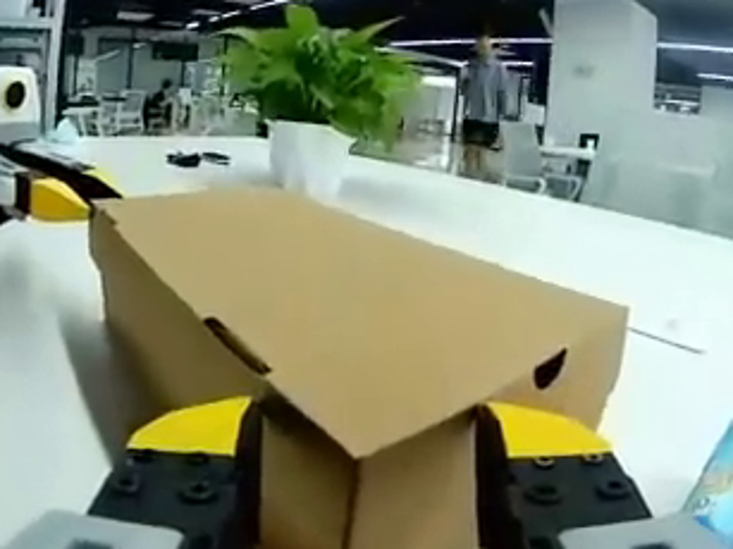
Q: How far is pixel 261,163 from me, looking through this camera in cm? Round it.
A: 120 cm
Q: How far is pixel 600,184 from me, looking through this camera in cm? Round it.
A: 118 cm
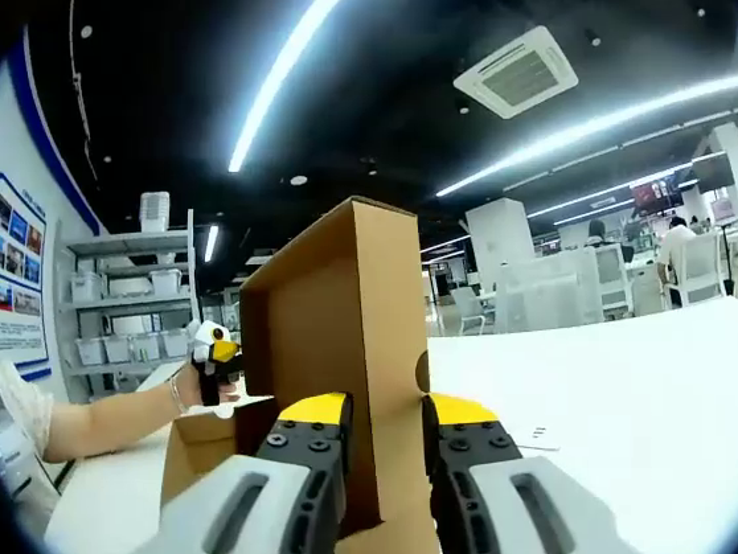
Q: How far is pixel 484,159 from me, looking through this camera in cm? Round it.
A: 325 cm
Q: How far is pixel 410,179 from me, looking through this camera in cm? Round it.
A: 370 cm
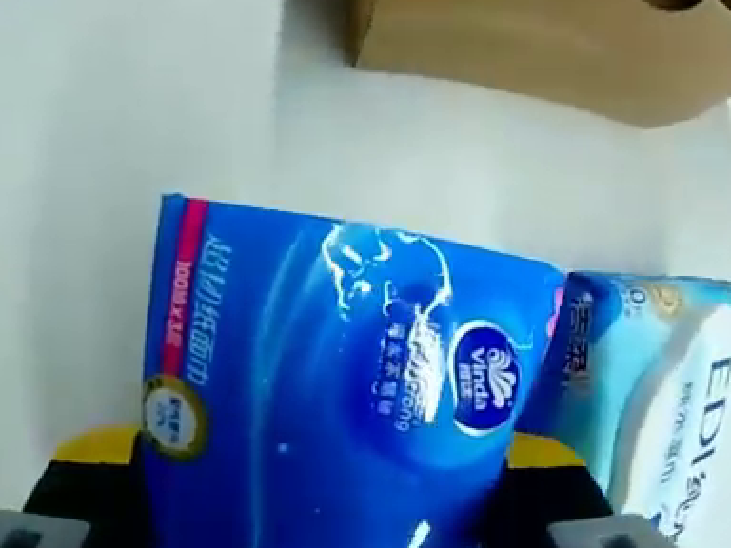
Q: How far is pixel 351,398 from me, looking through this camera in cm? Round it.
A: 7 cm
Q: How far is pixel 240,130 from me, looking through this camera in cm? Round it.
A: 13 cm
